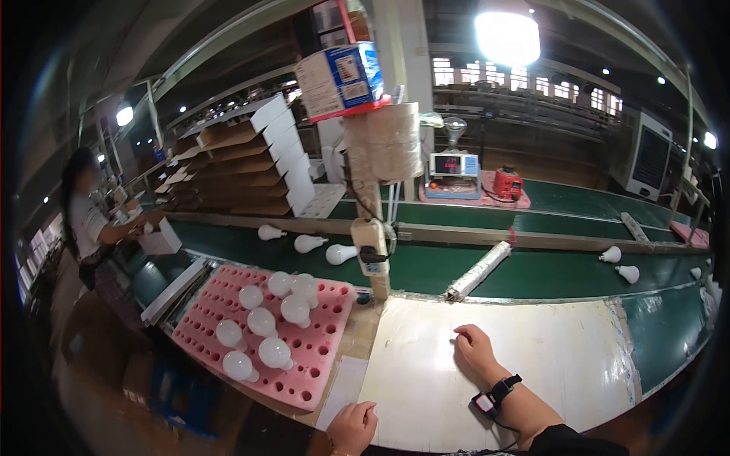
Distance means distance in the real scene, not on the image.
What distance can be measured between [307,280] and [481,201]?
789 millimetres

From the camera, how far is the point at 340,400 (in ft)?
1.301

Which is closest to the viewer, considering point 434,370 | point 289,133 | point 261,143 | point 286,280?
point 434,370

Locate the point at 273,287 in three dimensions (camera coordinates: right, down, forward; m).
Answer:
(-0.256, 0.150, 0.548)

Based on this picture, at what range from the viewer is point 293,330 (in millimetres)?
522

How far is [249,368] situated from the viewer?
373 mm

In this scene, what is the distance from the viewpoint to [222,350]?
457 mm

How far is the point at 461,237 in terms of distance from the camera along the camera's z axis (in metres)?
0.752

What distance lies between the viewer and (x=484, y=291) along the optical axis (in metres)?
0.615

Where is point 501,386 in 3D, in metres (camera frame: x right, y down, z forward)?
(0.248, 0.306, 0.325)

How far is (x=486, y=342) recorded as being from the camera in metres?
0.416

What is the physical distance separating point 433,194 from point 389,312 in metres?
0.577

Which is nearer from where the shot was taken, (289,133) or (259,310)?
(259,310)

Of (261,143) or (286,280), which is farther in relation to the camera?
(261,143)

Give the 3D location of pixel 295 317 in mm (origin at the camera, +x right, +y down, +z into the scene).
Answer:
(-175, 201, 481)

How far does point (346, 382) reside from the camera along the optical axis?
43.3 cm

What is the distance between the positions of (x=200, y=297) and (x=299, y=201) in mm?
577

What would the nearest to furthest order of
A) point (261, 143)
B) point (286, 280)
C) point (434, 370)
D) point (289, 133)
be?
point (434, 370) < point (286, 280) < point (261, 143) < point (289, 133)

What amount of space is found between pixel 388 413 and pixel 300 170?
916 mm

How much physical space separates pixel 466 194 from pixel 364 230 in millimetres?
693

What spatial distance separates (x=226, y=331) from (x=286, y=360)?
162mm

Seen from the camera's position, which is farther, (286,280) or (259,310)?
(286,280)

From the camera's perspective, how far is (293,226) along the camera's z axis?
37.66 inches
